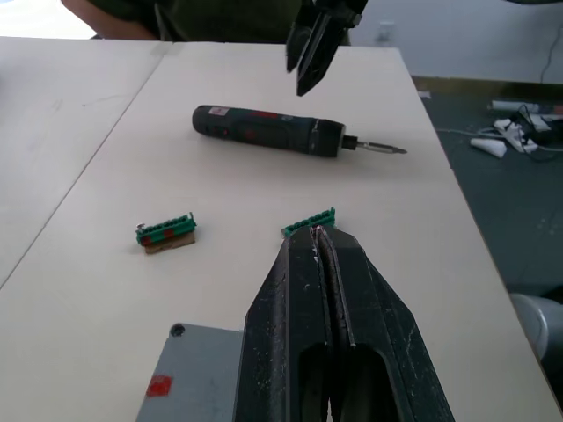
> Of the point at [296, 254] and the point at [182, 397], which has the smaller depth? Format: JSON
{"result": "point at [296, 254]"}
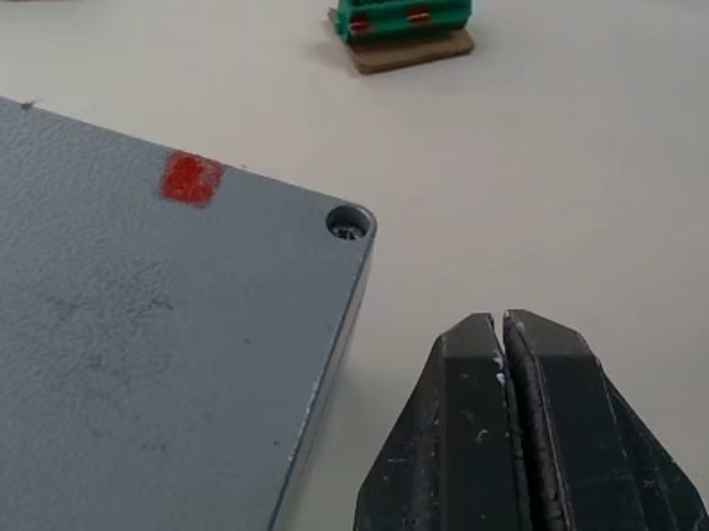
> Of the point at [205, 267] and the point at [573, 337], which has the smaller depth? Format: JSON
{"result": "point at [573, 337]"}
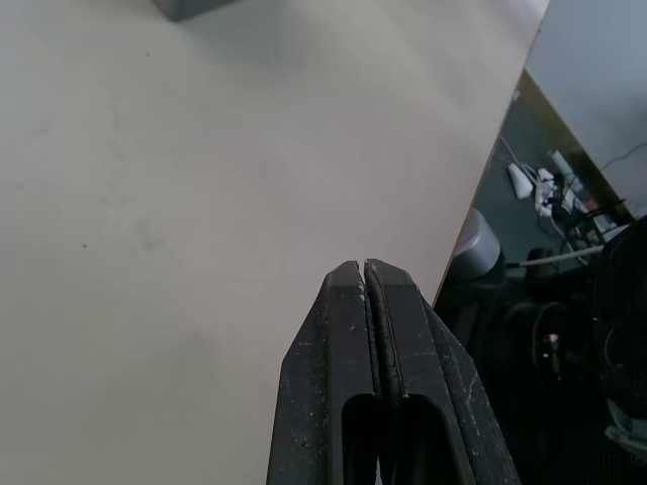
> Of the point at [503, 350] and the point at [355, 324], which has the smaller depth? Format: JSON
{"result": "point at [355, 324]"}
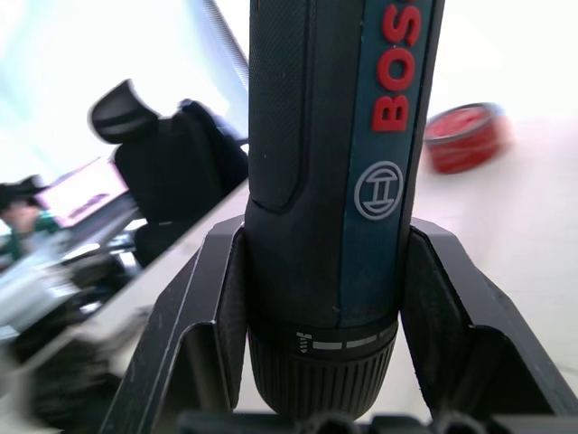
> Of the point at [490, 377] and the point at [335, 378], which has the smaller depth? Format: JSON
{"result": "point at [490, 377]"}
